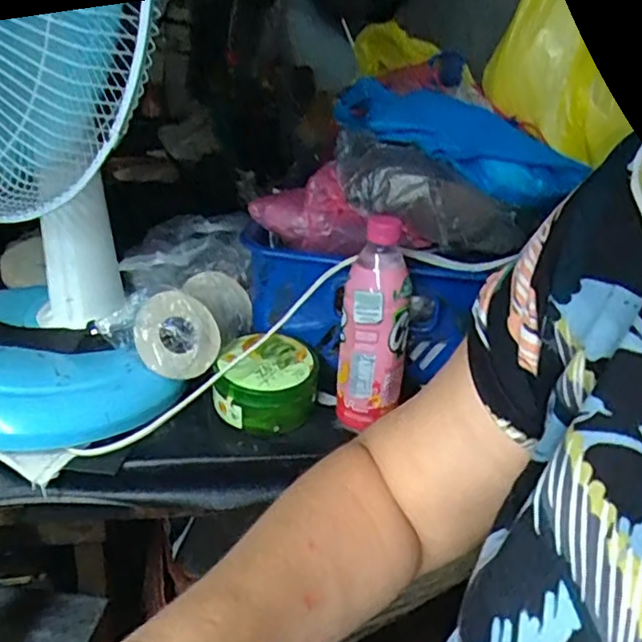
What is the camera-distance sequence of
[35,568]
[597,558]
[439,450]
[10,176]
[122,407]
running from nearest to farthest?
1. [597,558]
2. [439,450]
3. [10,176]
4. [122,407]
5. [35,568]

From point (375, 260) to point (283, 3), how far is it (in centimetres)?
149.4

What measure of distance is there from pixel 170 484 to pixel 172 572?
380 millimetres

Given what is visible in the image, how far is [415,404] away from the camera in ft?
1.16

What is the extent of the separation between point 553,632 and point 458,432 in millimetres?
106

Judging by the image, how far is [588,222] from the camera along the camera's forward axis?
24.7 centimetres

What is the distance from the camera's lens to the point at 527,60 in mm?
690

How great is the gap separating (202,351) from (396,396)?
7.49 inches

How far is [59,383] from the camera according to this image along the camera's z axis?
1.832 feet

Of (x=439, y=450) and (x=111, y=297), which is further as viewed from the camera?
(x=111, y=297)

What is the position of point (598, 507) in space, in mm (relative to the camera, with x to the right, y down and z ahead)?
(95, 64, 212)

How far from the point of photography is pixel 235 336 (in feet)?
2.14

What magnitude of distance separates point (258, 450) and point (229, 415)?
4.5 cm

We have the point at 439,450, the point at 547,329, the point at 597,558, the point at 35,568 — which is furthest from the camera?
the point at 35,568

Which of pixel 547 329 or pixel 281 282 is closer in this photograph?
pixel 547 329

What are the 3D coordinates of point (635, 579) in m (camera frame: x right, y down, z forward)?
(0.101, 0.083, 0.199)

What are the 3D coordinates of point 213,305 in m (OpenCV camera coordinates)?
(-0.111, -0.016, 0.642)

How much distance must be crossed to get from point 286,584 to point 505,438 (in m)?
0.12

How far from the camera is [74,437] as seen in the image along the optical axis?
54.7 cm

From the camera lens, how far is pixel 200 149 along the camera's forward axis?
4.391 feet

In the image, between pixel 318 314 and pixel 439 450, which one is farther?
pixel 318 314

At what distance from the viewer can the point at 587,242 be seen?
0.797 ft

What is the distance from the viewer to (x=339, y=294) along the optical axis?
0.63 meters
